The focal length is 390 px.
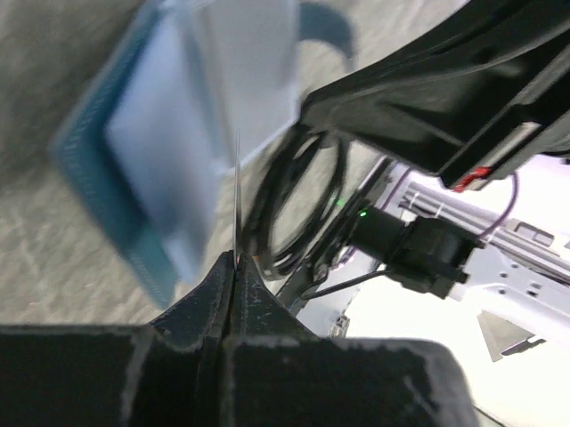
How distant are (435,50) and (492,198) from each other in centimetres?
68.7

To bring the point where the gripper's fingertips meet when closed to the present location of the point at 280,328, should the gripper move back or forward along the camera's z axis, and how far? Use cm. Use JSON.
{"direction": "back", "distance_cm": 7.0}

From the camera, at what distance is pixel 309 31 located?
20.7cm

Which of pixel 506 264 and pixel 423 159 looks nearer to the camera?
pixel 423 159

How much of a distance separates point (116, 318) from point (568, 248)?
855 mm

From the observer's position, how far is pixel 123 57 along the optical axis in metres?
0.11

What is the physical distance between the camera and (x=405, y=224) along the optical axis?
500 mm

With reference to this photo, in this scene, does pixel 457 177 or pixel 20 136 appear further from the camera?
pixel 457 177

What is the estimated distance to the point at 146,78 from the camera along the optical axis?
0.372 ft

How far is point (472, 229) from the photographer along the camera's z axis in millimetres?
804

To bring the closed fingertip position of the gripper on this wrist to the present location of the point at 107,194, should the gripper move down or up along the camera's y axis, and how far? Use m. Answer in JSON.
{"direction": "up", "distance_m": 0.024}

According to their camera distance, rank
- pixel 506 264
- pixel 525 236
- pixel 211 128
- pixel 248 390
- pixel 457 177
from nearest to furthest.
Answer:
pixel 248 390 → pixel 211 128 → pixel 457 177 → pixel 506 264 → pixel 525 236

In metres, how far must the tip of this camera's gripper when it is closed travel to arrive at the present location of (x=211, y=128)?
0.07

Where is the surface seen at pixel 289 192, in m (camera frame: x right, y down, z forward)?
(0.002, -0.015, 0.271)

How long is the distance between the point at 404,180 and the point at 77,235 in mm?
675

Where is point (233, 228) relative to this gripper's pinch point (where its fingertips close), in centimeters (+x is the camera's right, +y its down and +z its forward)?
(-1.8, -0.8, 11.7)

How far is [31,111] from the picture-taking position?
0.12 metres

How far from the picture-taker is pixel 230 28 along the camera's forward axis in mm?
155

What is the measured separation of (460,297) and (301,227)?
20.5 cm

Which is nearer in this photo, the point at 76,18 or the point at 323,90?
the point at 76,18

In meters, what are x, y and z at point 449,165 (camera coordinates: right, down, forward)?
(0.085, -0.025, 0.207)

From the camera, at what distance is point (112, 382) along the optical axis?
0.03 metres

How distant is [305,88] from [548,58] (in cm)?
13.6

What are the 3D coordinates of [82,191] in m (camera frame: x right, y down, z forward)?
(-0.056, -0.006, 0.101)

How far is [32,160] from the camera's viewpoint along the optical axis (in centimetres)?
12.3

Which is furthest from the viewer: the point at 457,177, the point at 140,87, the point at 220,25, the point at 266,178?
the point at 266,178

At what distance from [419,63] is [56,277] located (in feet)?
0.61
